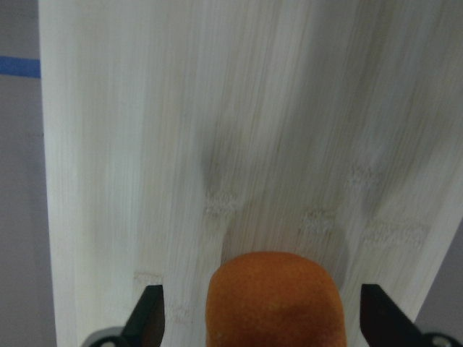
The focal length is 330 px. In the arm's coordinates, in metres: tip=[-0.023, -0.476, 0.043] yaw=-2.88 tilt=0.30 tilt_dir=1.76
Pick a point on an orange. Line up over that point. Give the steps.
Orange: at (272, 299)
Going straight down, the gripper lands at: (259, 294)
Offset right in the image ≈ 0.005 m
Offset up in the image ≈ 0.007 m
Image right, in the arm's axes = (cos(yaw), sin(yaw)) = (cos(-2.88), sin(-2.88)) = (-0.966, -0.259)
Image up, in the arm's axes = (-sin(yaw), cos(yaw)) = (0.259, -0.966)
Move = offset right · image right + offset up · image up = 0.005 · (-0.966, -0.259) + 0.007 · (0.259, -0.966) = (-0.003, -0.008) m
Target = tip + move = (-0.023, -0.476) + (-0.003, -0.008) = (-0.026, -0.484) m
Distance to move = √((-0.003)² + (-0.008)²) = 0.009 m
Lined up before moving (within 0.02 m)? 0.009 < 0.02, so yes
